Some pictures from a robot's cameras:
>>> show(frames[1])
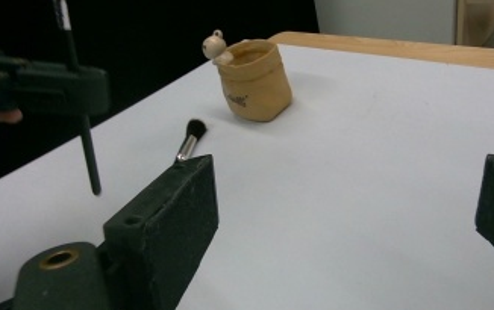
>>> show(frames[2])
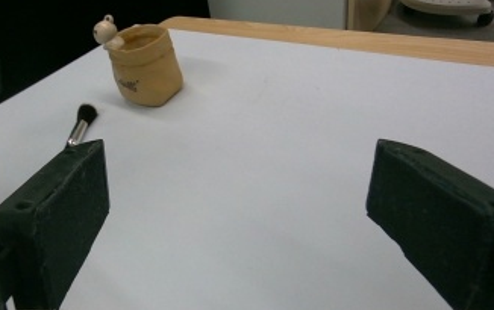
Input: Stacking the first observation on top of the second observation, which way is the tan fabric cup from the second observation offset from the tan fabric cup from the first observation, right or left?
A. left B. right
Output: A.
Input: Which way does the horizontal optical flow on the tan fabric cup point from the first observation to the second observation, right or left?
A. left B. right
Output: A.
